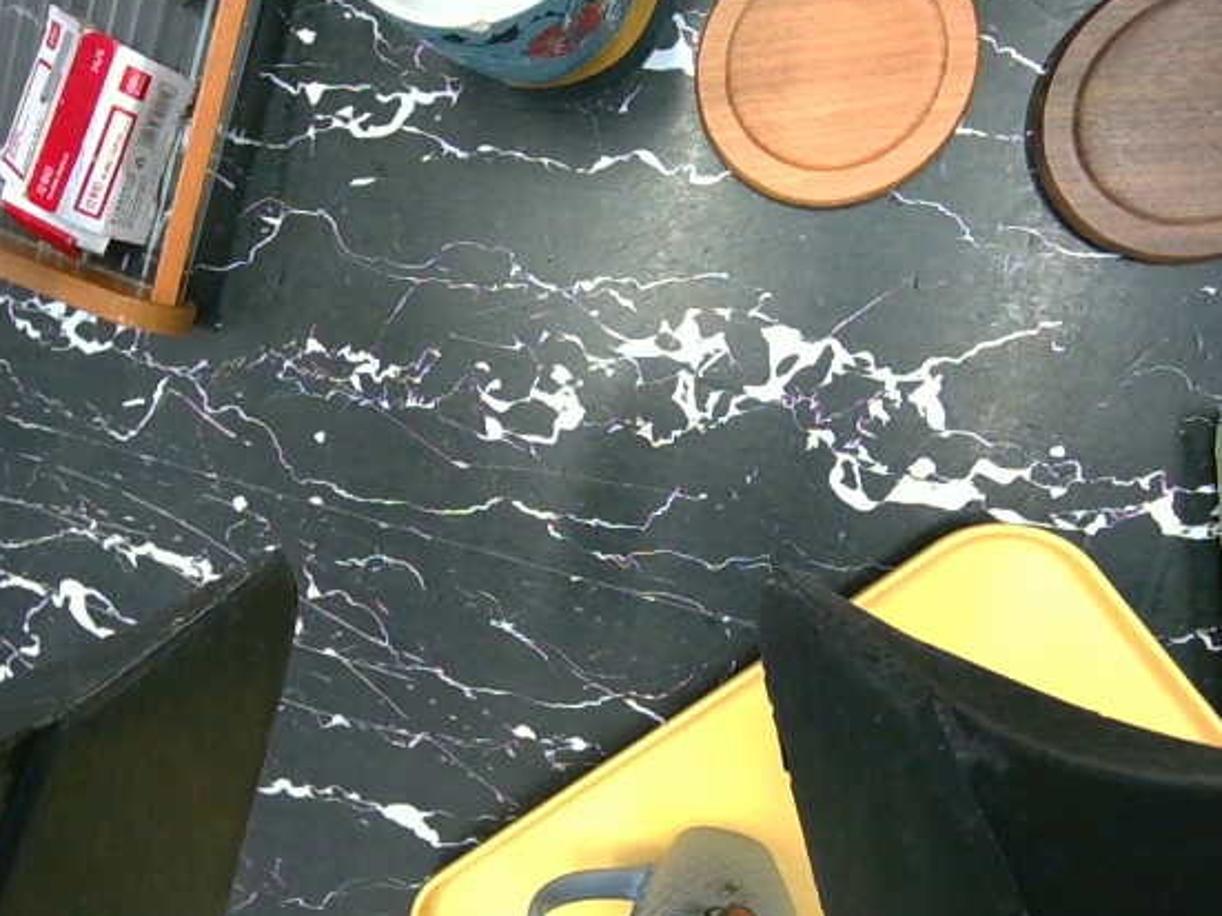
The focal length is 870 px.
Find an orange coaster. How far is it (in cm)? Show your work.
Position in the image: (837, 72)
Endpoints: (699, 69), (976, 69)
Apparent span = 976 - 699 = 277 px
True span ≈ 8.8 cm
Distance = focal length × true span / apparent span = 870 × 8.8 / 277 = 27.6 cm
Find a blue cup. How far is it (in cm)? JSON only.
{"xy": [520, 9], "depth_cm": 21.0}
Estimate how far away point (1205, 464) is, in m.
0.283
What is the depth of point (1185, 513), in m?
0.286
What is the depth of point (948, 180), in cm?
28.8
